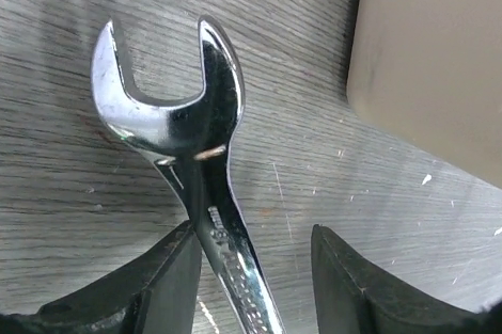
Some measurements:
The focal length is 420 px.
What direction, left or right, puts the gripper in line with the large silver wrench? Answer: left
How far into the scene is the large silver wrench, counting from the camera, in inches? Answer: approximately 4.5 inches
